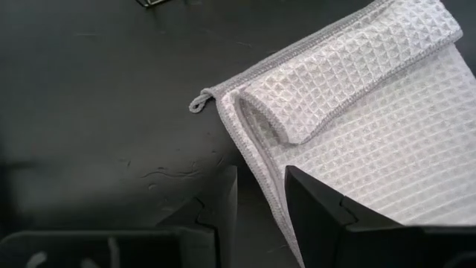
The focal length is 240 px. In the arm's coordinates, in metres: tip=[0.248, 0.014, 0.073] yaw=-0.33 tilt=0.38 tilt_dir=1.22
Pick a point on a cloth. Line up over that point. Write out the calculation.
Cloth: at (351, 109)
Where the gripper would land: (254, 167)
Gap right in the image ≈ 0.073 m
Gap up in the image ≈ 0.041 m
Image right, in the arm's axes = (cos(yaw), sin(yaw)) = (cos(-0.33), sin(-0.33)) = (0.946, -0.324)
Image up, in the arm's axes = (-sin(yaw), cos(yaw)) = (0.324, 0.946)
Move = gap right × image right + gap up × image up = 0.073 × (0.946, -0.324) + 0.041 × (0.324, 0.946) = (0.082, 0.015) m
New position = tip + move = (0.248, 0.014) + (0.082, 0.015) = (0.330, 0.029) m
Length of the move = √(0.082² + 0.015²) = 0.083 m
Lined up to begin with (within 0.02 m)? 0.083 ≥ 0.02, so no
